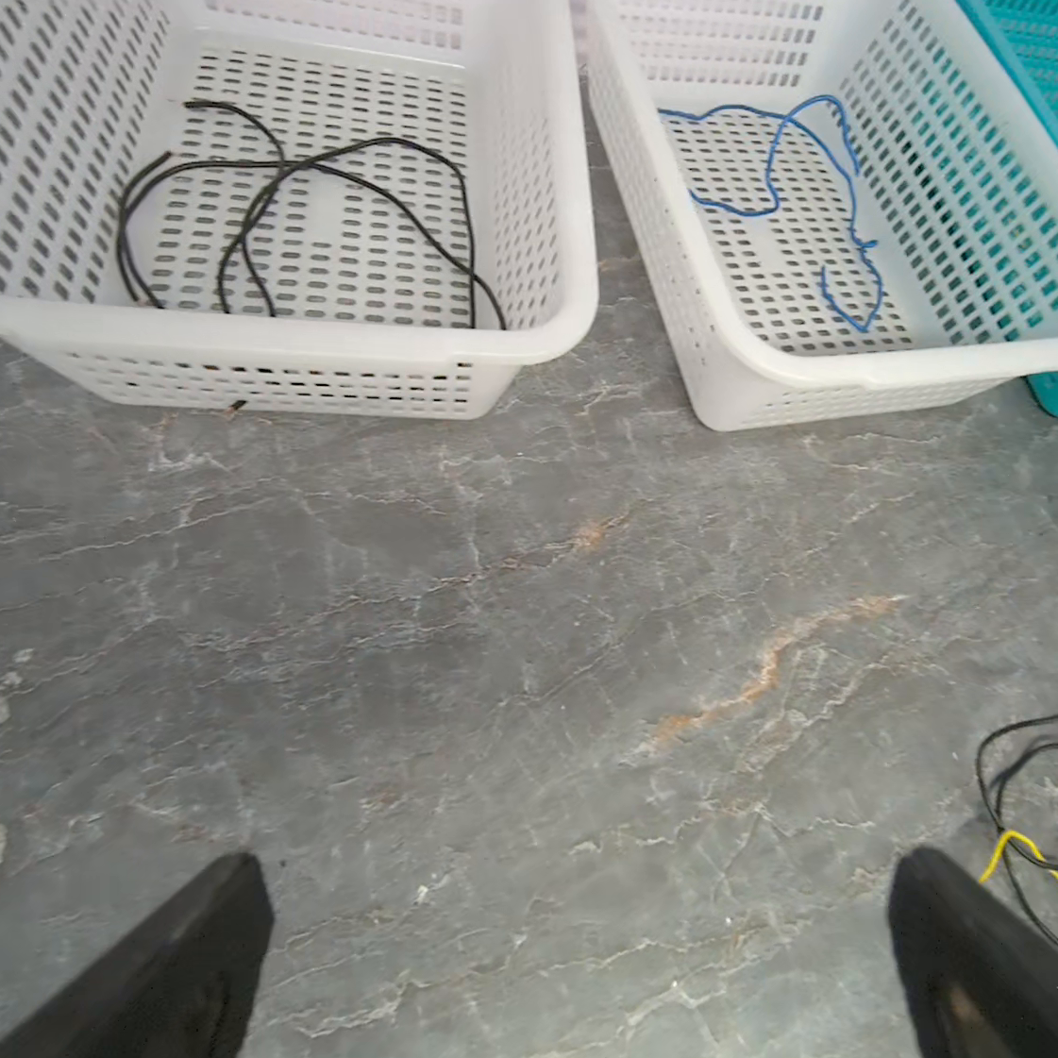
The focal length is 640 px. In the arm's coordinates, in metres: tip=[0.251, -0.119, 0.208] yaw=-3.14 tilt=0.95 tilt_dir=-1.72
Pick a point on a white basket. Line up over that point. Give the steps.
White basket: pixel (49, 74)
Where the gripper would land: (461, 885)
Gap right in the picture ≈ -0.219 m
Gap up in the picture ≈ 0.318 m
Picture right, in the arm's axes = (cos(yaw), sin(yaw)) = (cos(-3.14), sin(-3.14)) = (-1.000, -0.002)
Picture up, in the arm's axes = (-sin(yaw), cos(yaw)) = (0.002, -1.000)
Move = gap right × picture right + gap up × picture up = -0.219 × (-1.000, -0.002) + 0.318 × (0.002, -1.000) = (0.220, -0.318) m
Goal = tip + move = (0.251, -0.119) + (0.220, -0.318) = (0.471, -0.437) m
Length of the move = √(0.220² + (-0.318)²) = 0.387 m
Lined up already (within 0.02 m)? 0.387 ≥ 0.02, so no
